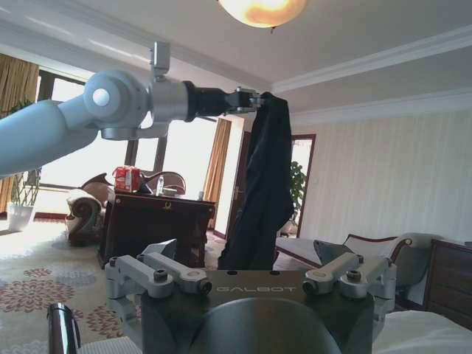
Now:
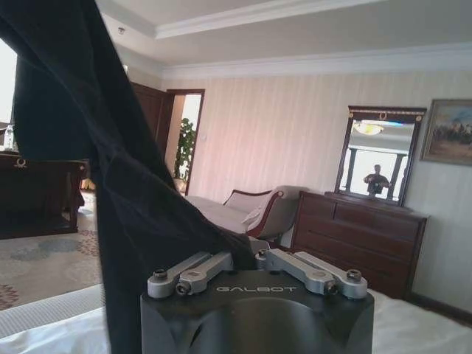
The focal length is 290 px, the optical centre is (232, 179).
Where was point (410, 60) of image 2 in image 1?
out of view
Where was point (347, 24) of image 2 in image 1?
out of view
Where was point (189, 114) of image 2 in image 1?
[299, 158]
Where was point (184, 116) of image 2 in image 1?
[293, 159]
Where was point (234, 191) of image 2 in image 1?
[349, 235]
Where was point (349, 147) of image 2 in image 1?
out of view
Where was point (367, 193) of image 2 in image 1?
out of view
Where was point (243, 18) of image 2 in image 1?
[359, 68]
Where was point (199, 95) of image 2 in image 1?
[310, 140]
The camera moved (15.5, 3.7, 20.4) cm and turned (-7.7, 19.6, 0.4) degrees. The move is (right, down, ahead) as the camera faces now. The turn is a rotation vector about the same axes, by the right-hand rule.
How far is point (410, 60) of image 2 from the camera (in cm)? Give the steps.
Same point in image 1: out of view, so can't triangulate
Depth ≈ 293.6 cm
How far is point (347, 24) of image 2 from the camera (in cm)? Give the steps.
Same point in image 1: out of view, so can't triangulate
Depth ≈ 266.4 cm
